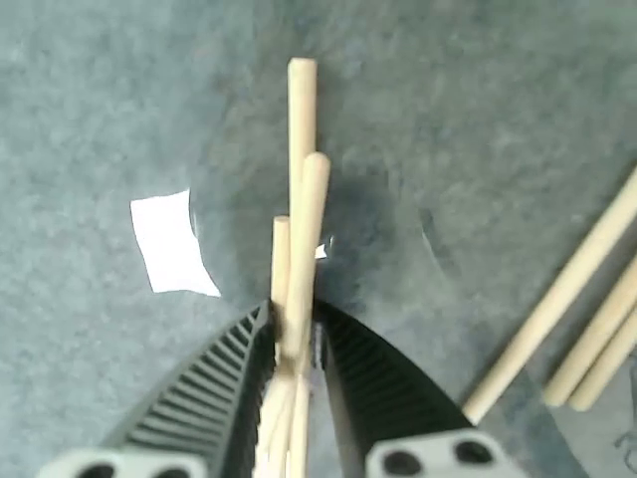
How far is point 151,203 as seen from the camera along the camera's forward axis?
0.102 meters

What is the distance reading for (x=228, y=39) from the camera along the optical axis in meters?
0.088

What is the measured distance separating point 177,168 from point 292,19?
39mm

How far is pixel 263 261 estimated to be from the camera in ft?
0.361

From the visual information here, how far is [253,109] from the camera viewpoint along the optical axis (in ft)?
0.309

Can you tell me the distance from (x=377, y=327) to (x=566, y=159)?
0.061 metres

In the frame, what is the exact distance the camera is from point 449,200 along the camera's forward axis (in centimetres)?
10.5

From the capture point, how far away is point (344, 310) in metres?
0.117

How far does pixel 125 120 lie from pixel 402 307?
7.9 centimetres

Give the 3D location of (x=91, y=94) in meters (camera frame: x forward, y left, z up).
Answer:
(0.091, 0.046, 0.029)

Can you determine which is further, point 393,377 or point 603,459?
point 603,459

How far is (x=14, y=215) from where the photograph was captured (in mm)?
102

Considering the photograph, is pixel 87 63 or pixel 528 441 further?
pixel 528 441

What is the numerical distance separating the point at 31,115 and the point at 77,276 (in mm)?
39

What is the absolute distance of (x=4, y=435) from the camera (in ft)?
0.437

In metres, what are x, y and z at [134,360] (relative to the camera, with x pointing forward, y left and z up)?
(0.122, 0.049, -0.033)

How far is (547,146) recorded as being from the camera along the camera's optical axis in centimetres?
10.0

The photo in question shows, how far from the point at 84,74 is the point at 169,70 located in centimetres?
1.7

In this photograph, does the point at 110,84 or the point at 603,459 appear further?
the point at 603,459

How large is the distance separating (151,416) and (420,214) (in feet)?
0.234

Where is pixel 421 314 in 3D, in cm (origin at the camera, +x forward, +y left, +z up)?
(11.9, -2.8, -2.0)
